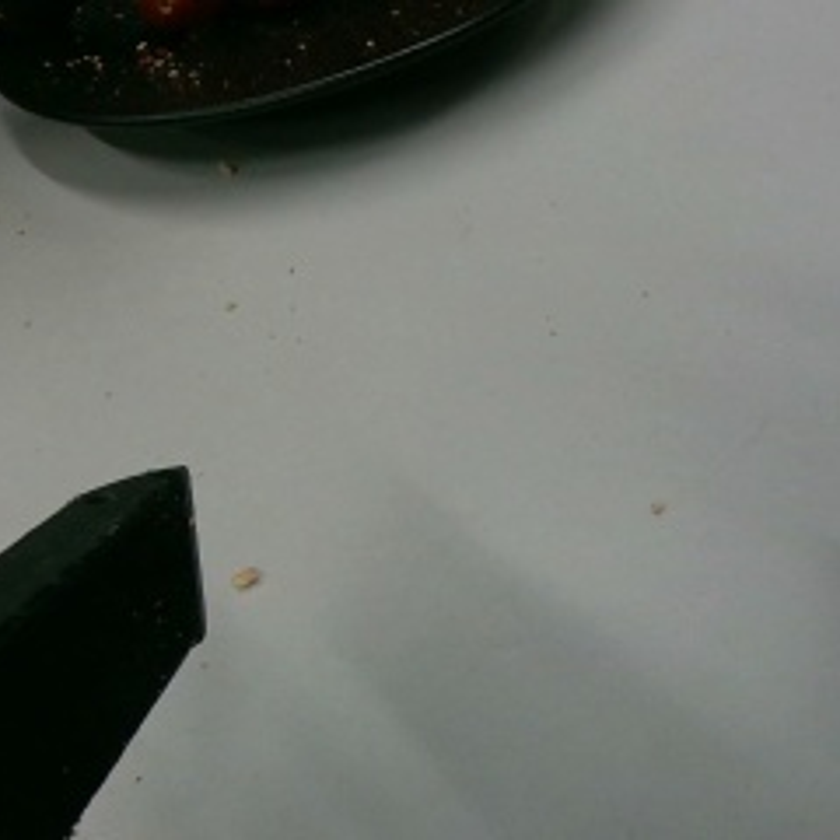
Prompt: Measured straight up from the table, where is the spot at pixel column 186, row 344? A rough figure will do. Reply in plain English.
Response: It's 0cm up.

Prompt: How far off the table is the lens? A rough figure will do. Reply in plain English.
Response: It's 11cm up.

